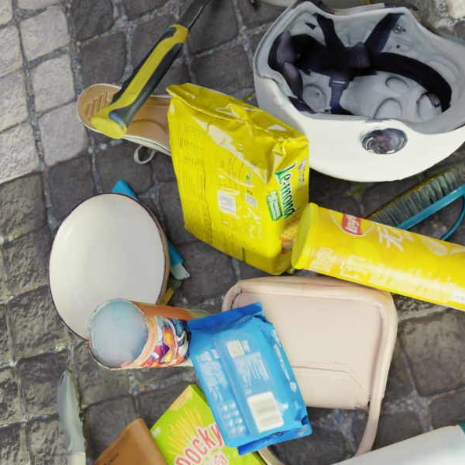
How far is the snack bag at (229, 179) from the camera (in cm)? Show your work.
Opposite edges: (167, 87), (291, 269)
True span across the view ≈ 24.7 cm
Apparent span = √((291 - 167)² + (269 - 87)²) = 220 px
Focal length ≈ 720 px
Depth = focal length × true span / apparent span = 720 × 24.7 / 220 = 80.8 cm
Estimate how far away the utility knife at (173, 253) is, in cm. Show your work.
Opposite edges: (116, 182), (186, 279)
True span across the view ≈ 15.6 cm
Apparent span = √((186 - 116)² + (279 - 182)²) = 120 px
Depth = focal length × true span / apparent span = 720 × 15.6 / 120 = 93.6 cm
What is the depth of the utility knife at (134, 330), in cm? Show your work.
Opposite edges: (88, 336), (189, 336)
True span across the view ≈ 12.9 cm
Apparent span = 189 - 88 = 101 px
Depth = focal length × true span / apparent span = 720 × 12.9 / 101 = 92.0 cm
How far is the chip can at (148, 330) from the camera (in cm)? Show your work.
Opposite edges: (88, 330), (189, 345)
True span across the view ≈ 11.3 cm
Apparent span = √((189 - 88)² + (345 - 330)²) = 102 px
Depth = focal length × true span / apparent span = 720 × 11.3 / 102 = 79.8 cm
